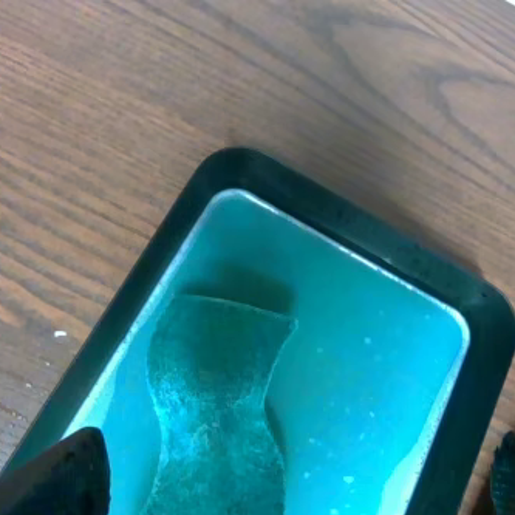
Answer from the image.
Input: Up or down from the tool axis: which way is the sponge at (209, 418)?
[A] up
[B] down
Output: B
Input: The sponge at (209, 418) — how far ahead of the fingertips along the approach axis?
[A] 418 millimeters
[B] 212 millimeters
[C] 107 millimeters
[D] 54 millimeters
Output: C
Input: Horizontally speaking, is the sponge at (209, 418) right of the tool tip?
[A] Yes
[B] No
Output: B
